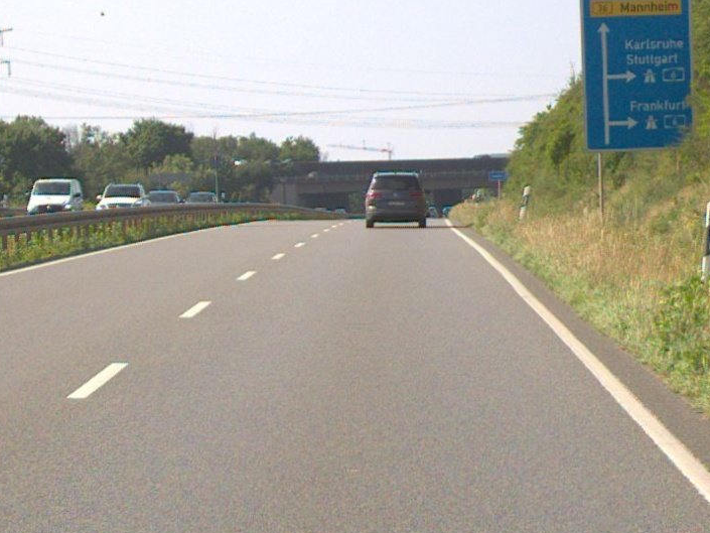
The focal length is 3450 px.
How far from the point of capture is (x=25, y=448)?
18.2 m

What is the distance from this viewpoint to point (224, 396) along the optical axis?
2214 cm

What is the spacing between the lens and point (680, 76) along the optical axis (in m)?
78.2

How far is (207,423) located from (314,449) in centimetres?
167

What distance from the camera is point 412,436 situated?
754 inches

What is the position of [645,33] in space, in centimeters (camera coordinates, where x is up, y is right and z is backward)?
(523, 657, -7815)

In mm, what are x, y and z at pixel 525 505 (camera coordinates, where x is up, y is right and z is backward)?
(-1065, 765, -15547)

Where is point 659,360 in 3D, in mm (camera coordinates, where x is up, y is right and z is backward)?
(-707, 2310, -26178)

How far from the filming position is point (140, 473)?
17.0 metres

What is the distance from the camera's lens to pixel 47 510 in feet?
48.8

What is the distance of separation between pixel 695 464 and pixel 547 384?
6.13 meters

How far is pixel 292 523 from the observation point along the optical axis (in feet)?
47.7

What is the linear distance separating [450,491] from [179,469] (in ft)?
5.54

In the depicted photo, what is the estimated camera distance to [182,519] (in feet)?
48.3

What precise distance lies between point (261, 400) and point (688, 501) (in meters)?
6.37

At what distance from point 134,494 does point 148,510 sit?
628 millimetres

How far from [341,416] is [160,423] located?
117 cm

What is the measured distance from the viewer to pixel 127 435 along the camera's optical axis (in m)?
19.1
